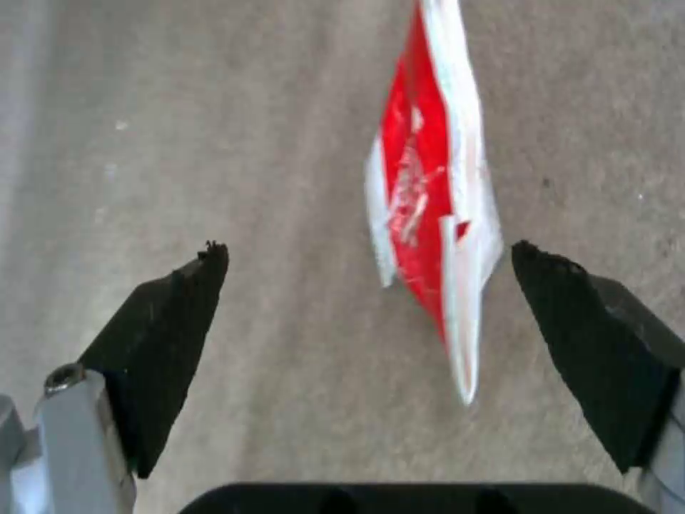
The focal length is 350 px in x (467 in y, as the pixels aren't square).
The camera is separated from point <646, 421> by 2.9 inches.
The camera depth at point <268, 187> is 10.8 inches.
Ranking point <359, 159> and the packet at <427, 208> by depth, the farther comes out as point <359, 159>.
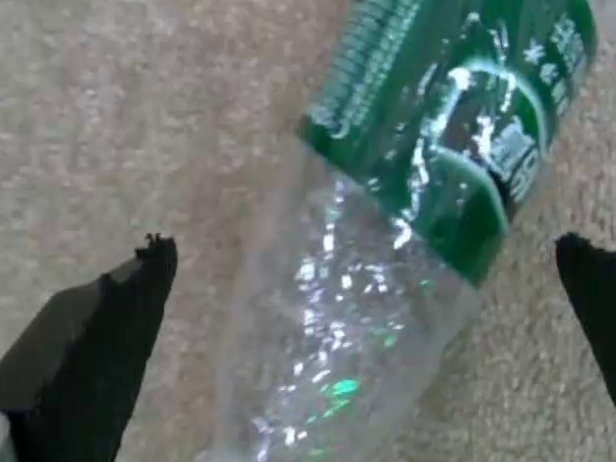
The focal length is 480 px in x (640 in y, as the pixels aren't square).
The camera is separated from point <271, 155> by 6.5 inches.
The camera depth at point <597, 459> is 5.9 inches.
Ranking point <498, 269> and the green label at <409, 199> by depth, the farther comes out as point <498, 269>.
